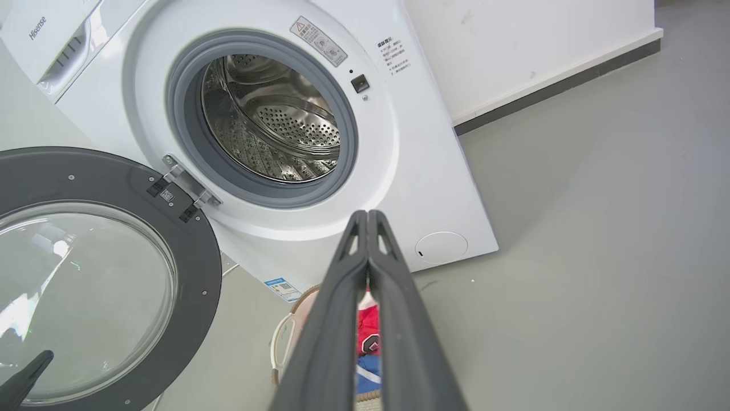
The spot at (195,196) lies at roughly 59.0 centimetres from the camera.
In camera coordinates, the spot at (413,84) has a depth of 40.4 centimetres.
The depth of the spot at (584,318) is 47.6 centimetres.
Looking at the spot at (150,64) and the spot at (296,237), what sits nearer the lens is the spot at (150,64).
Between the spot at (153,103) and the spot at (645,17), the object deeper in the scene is the spot at (645,17).
